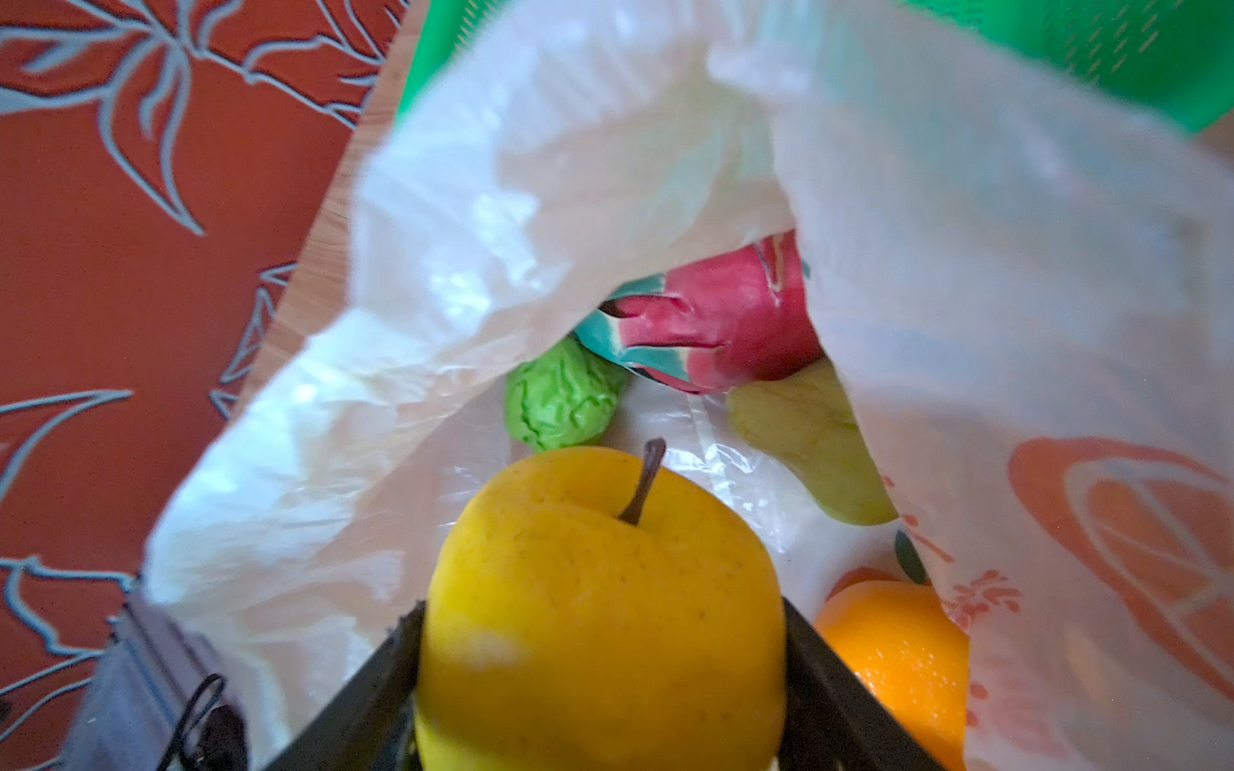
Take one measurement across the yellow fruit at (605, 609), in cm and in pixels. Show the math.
Actual span ~ 6.3 cm
Edges: (427, 609), (782, 609)
Apparent span = 782 - 427 = 355 px
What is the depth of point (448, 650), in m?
0.069
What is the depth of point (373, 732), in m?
0.067
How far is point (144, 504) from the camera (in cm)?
45.5
